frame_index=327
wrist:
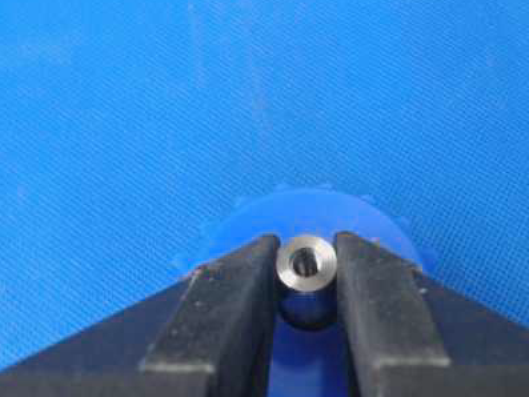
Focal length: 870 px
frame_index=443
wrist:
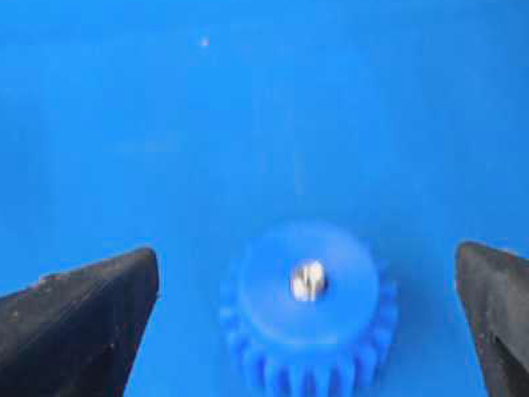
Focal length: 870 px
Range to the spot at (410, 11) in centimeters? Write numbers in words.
Forty-one centimetres
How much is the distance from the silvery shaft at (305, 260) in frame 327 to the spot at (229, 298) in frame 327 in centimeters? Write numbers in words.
Three centimetres
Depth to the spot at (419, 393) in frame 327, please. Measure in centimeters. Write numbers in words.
Eight centimetres
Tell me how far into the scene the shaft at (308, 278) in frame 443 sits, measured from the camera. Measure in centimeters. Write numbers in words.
Twenty-nine centimetres
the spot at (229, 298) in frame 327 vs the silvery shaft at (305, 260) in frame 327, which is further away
The silvery shaft at (305, 260) in frame 327
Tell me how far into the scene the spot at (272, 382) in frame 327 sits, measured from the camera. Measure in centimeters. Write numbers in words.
Sixteen centimetres
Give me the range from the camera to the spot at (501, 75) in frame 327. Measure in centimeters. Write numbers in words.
Twenty-four centimetres
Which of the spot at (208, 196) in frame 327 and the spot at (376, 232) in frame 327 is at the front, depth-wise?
The spot at (376, 232) in frame 327
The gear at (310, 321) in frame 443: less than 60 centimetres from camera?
Yes
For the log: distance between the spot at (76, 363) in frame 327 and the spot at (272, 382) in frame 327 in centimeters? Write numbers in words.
Seven centimetres
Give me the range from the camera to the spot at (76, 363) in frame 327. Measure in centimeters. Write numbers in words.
Nine centimetres
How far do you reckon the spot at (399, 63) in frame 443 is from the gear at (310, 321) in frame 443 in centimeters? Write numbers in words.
Sixteen centimetres
